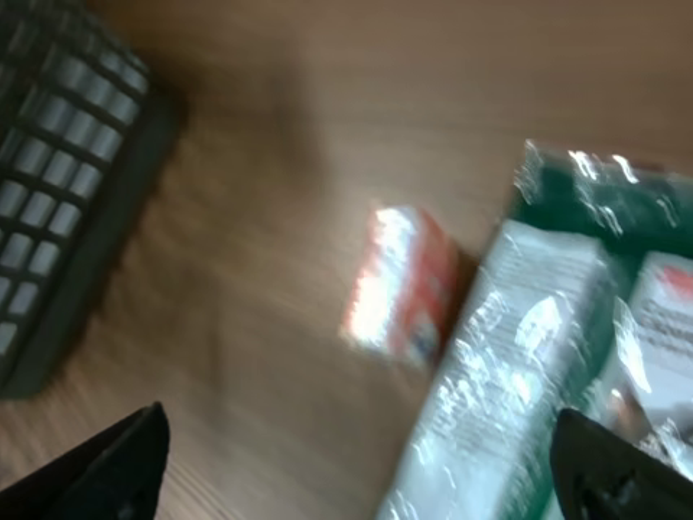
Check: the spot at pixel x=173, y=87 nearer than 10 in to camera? Nope
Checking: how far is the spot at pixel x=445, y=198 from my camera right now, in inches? 10.9 in
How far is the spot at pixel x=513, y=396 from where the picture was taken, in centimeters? 21.3 cm
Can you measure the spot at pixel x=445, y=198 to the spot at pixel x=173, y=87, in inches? 12.8 in
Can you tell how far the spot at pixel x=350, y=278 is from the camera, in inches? 11.6 in
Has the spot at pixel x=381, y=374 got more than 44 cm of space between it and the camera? Nope
